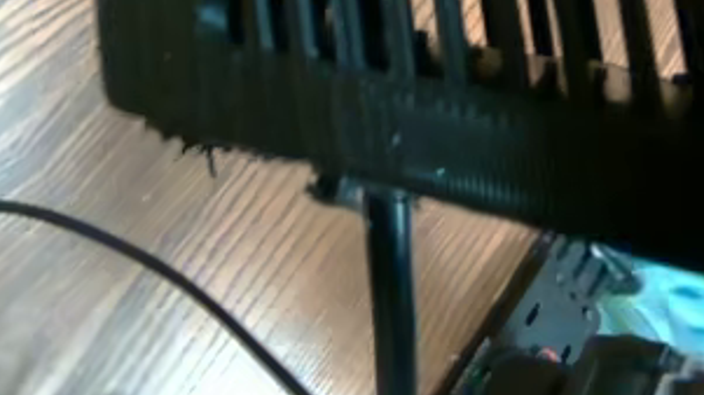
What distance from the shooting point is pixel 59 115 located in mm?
394

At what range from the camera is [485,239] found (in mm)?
540

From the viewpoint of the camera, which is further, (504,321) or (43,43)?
(504,321)

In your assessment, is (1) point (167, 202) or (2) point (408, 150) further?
(1) point (167, 202)

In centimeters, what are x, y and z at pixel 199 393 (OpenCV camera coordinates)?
(-8.5, 10.8, 43.1)

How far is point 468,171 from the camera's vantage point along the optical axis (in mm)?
63

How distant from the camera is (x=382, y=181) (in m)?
0.068

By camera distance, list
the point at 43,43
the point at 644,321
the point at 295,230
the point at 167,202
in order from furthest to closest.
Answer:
the point at 644,321, the point at 295,230, the point at 167,202, the point at 43,43

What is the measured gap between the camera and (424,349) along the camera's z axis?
50.9 cm

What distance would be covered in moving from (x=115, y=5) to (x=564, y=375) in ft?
1.310

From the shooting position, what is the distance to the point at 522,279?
541 millimetres

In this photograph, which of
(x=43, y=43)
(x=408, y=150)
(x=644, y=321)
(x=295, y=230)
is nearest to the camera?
(x=408, y=150)

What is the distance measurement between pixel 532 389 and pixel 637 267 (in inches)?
7.05

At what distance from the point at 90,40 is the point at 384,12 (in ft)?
1.221

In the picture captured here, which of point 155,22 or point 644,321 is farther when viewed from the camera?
point 644,321

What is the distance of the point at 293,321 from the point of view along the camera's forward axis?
1.514 ft

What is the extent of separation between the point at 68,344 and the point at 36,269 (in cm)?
4.2

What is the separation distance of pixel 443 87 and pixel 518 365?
1.414 ft

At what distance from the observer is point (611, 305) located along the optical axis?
22.85 inches

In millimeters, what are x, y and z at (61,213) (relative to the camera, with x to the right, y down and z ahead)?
(-151, 8, 394)

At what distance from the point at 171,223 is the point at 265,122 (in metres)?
0.365

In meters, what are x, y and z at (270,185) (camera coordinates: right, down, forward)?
(-0.049, -0.008, 0.457)

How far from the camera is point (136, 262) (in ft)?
1.359
